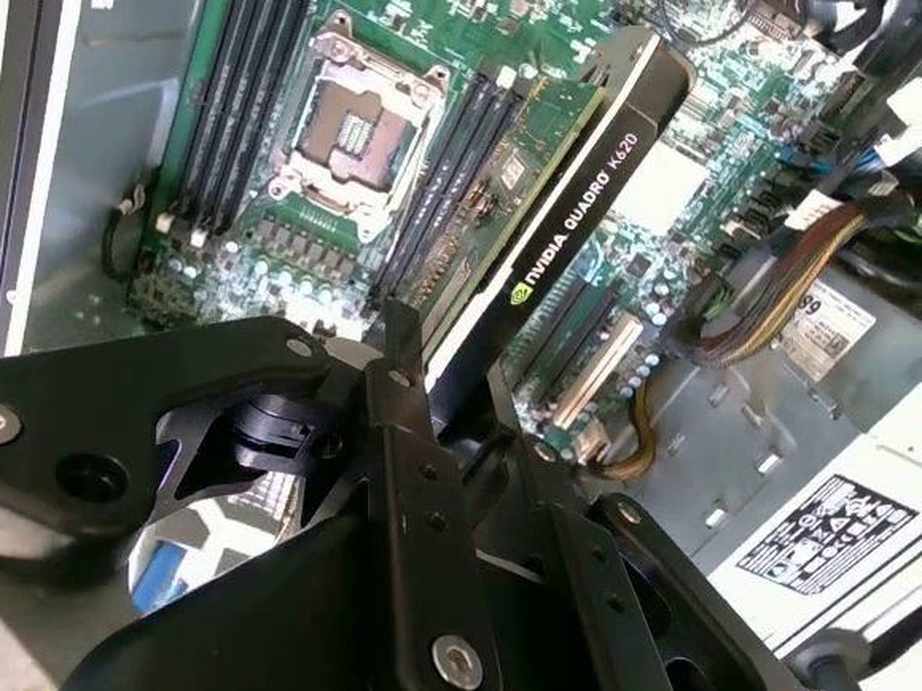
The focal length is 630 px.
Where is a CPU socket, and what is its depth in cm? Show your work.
Pixel: (365, 123)
Edges: (318, 204), (388, 59)
Size in the image = √((388 − 318)² + (204 − 59)²) = 161 px
True size ≈ 8.4 cm
Distance from the camera = focal length × true size / size in the image = 630 × 8.4 / 161 = 32.9 cm
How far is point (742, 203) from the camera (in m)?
0.353
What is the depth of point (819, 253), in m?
0.294
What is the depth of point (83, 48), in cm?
21.5
